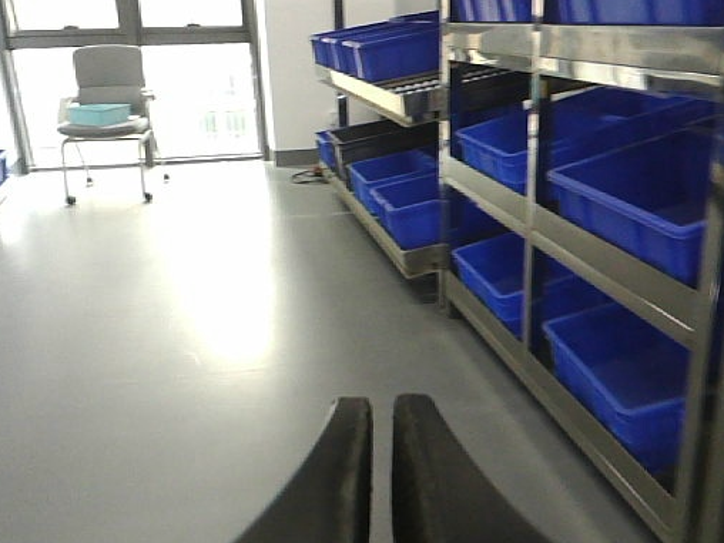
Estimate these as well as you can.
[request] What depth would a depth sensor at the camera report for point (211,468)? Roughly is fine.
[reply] 1.7 m
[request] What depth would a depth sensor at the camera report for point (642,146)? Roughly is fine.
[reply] 1.6 m
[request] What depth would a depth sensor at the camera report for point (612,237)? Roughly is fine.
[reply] 1.4 m
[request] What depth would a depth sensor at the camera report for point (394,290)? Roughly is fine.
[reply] 2.8 m
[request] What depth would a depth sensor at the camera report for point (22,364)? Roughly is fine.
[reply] 2.3 m
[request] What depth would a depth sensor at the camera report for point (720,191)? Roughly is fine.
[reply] 1.0 m
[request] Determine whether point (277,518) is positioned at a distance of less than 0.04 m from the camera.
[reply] No
